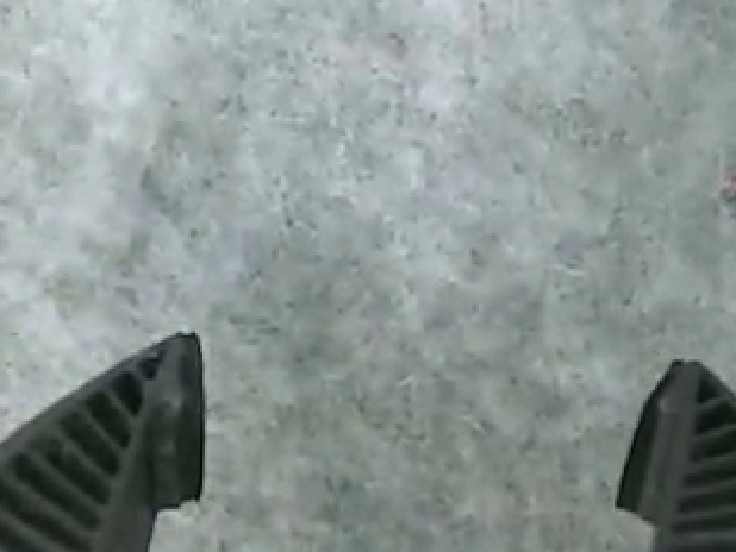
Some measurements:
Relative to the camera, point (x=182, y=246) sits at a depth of 15.3 centimeters.
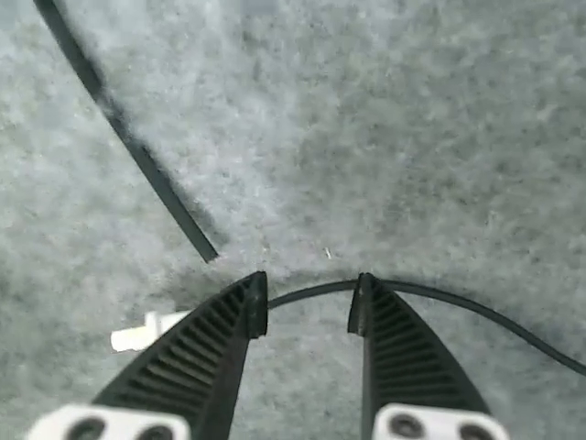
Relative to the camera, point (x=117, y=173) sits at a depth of 14.9 centimeters.
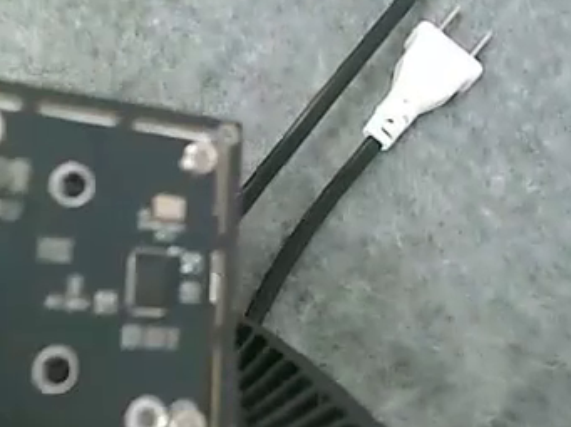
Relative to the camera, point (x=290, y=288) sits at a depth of 22.5 centimeters.
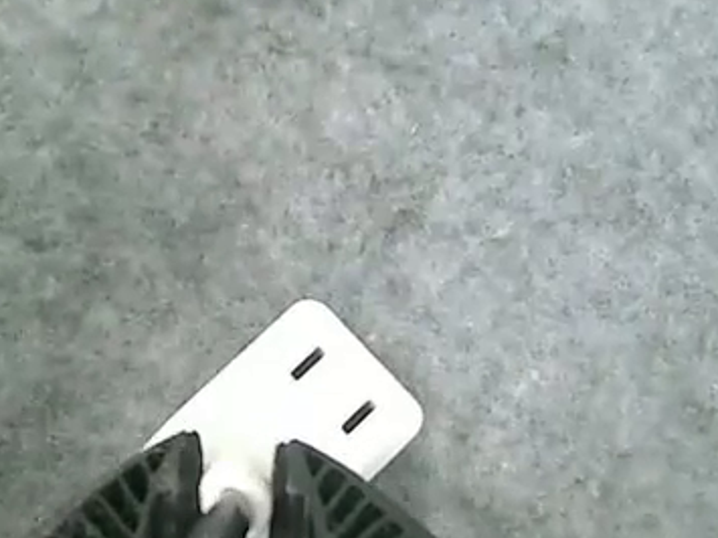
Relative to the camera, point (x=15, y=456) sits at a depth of 16.1 centimeters.
